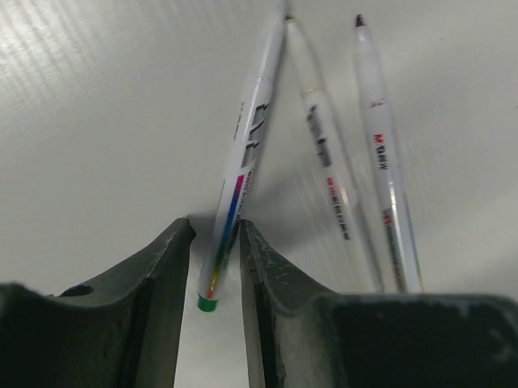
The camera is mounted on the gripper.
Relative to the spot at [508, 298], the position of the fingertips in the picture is higher.
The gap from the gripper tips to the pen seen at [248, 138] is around 1.5 in.
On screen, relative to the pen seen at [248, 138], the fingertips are lower.
